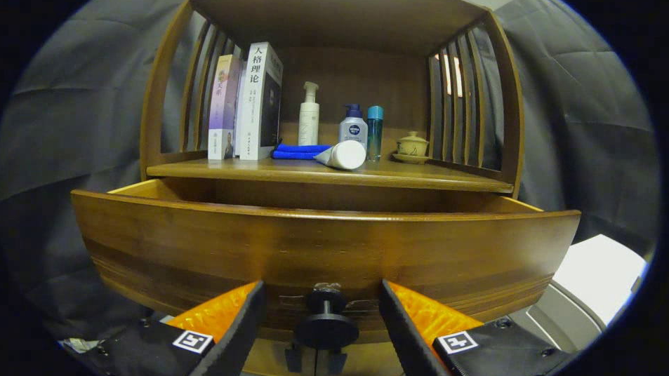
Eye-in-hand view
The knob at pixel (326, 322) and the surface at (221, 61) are 49 centimetres apart.
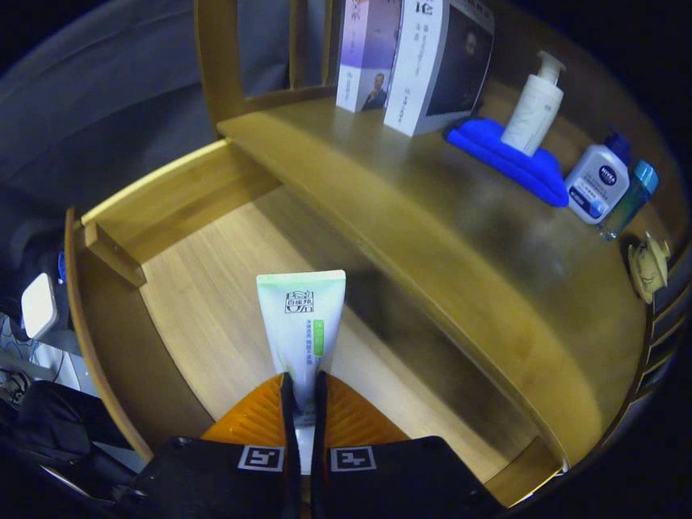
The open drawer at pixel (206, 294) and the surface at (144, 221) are 10 centimetres apart.
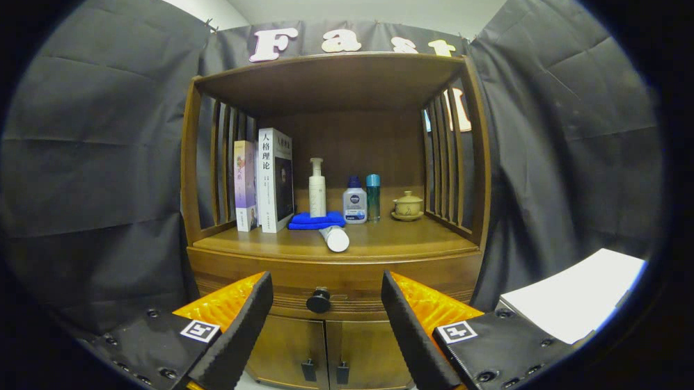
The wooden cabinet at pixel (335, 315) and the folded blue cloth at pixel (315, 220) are 26 centimetres apart.
